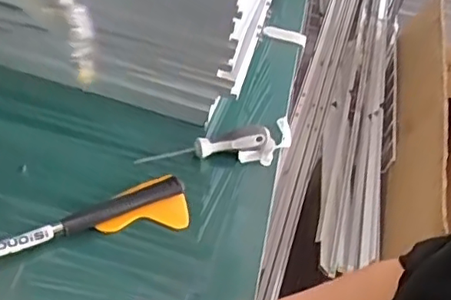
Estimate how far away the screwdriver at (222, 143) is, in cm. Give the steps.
Edges: (135, 159), (266, 142)
Actual size parallel to the image plane ≈ 14.9 cm
Size in the image = √((266 − 135)² + (159 − 142)²) = 132 px
Focal length ≈ 590 px
Distance = focal length × actual size ÷ size in the image = 590 × 14.9 ÷ 132 = 66.6 cm
